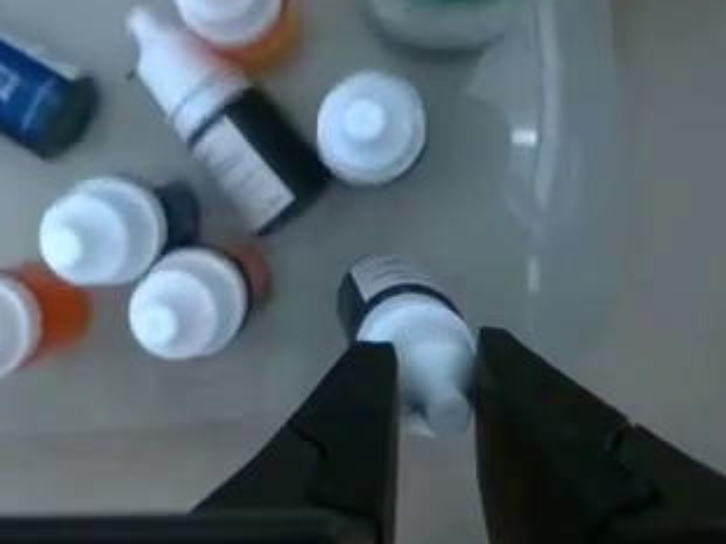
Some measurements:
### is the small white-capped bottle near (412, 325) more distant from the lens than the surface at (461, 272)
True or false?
false

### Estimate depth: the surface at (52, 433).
About 6.3 in from the camera.

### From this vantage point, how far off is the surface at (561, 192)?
Approximately 6.1 in.

